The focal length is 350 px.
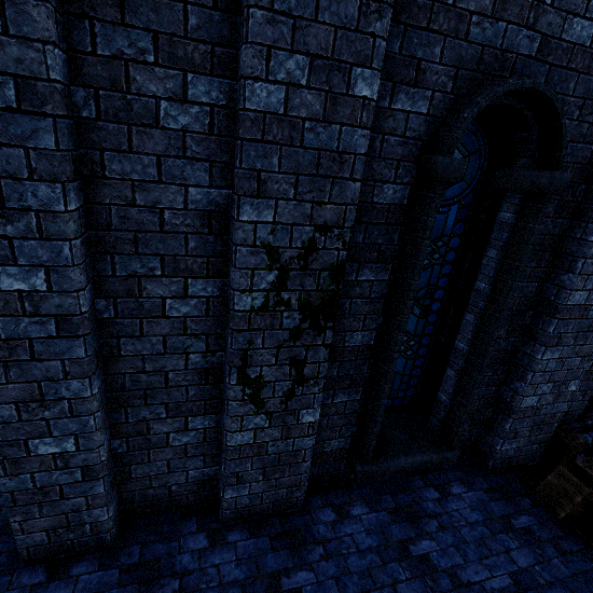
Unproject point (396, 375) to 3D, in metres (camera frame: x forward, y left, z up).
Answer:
(4.77, -1.36, -1.09)

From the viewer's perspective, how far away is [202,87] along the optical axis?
2452mm

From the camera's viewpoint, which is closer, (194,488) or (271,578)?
(271,578)

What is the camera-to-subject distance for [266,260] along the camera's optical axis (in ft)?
9.12

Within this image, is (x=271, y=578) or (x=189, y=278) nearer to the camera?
(x=189, y=278)

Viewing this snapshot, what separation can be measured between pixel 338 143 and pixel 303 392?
227 cm

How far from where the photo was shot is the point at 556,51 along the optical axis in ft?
10.4

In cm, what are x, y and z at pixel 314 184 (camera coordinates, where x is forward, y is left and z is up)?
(267, -13, 85)

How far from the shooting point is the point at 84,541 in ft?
10.9

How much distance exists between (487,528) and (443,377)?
1832 millimetres

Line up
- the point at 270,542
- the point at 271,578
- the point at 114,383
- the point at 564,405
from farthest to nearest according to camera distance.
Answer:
the point at 564,405, the point at 270,542, the point at 271,578, the point at 114,383

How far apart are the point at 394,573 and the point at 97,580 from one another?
2.95 metres

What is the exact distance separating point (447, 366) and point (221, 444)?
298cm

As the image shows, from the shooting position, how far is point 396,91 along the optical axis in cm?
287

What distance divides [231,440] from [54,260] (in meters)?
2.23

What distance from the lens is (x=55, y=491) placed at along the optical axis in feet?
9.84

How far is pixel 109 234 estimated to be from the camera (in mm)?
2618

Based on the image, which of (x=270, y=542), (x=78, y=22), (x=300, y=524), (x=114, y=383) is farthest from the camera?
(x=300, y=524)

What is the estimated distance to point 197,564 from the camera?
11.2 ft

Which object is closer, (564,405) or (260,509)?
(260,509)

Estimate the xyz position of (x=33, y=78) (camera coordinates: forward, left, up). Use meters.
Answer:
(1.94, 1.50, 1.24)

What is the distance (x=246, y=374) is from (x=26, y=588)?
2812 millimetres

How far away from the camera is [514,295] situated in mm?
4210
